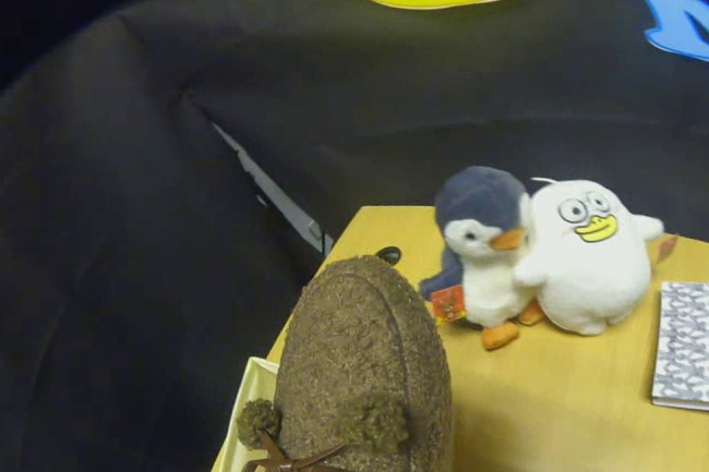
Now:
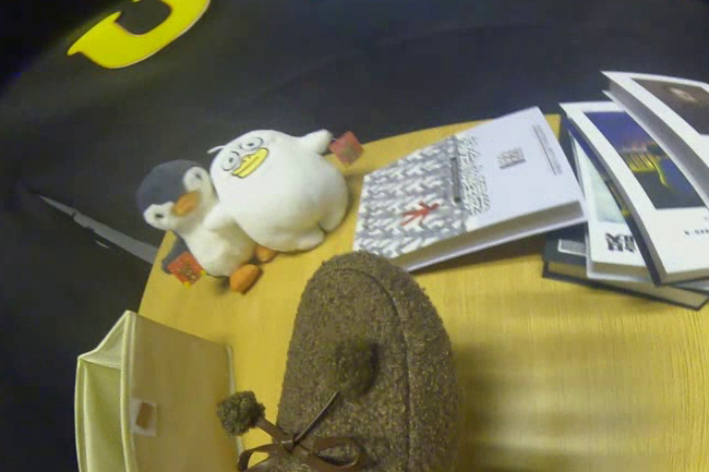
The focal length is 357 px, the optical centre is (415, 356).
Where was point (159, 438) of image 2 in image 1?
out of view
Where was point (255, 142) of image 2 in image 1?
[602, 201]
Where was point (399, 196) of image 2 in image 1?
out of view
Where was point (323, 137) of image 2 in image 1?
[658, 228]
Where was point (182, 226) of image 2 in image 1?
[484, 258]
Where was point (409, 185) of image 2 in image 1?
out of view
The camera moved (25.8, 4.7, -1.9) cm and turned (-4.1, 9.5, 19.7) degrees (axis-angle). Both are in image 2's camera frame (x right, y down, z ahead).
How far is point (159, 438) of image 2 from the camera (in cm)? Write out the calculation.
In image 1: out of view, so can't triangulate
Depth by eye ≈ 29.0 cm
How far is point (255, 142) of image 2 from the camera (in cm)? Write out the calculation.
In image 1: (602, 201)
Lens distortion: too large to triangulate
Depth by eye ≈ 32.2 cm
